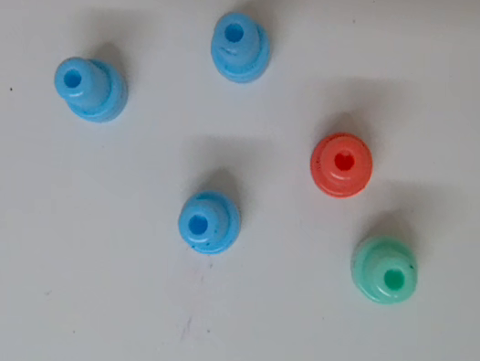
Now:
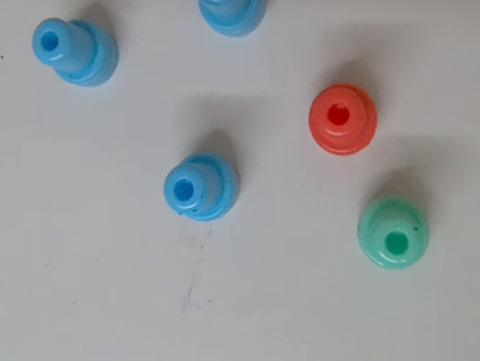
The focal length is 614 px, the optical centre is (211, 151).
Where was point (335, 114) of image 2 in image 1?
[340, 160]
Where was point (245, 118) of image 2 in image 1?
[249, 159]
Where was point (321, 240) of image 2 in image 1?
[316, 276]
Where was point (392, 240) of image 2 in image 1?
[390, 277]
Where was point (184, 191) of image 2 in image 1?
[199, 225]
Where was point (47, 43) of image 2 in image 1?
[70, 80]
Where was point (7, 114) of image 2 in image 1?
[14, 144]
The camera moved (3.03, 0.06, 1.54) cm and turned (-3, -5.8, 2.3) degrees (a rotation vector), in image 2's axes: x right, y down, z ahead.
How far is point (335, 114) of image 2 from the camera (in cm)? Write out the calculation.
Match in image 1: (340, 160)
Lens distortion: small
Without the rotation = (340, 160) rotated by (3, 5.8, -2.3) degrees = (406, 121)
Shift in x = 406 - 335 = 71 px
Pixels from centre = 406 - 211 = 195 px
Depth = (focal length * move right - pixels from centre * move ahead) / shift = (614 * 3.03 - 195 * 1.54) / 71 = (1860.42 - 300.3) / 71 = 1560.12 / 71 = 22.0 cm
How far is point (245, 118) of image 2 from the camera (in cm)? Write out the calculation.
Match in image 1: (249, 159)
Lens distortion: small
Without the rotation = (249, 159) rotated by (3, 5.8, -2.3) degrees = (312, 124)
Shift in x = 312 - 245 = 67 px
Pixels from centre = 312 - 211 = 101 px
Depth = (focal length * move right - pixels from centre * move ahead) / shift = (614 * 3.03 - 101 * 1.54) / 67 = (1860.42 - 155.54) / 67 = 1704.88 / 67 = 25.4 cm
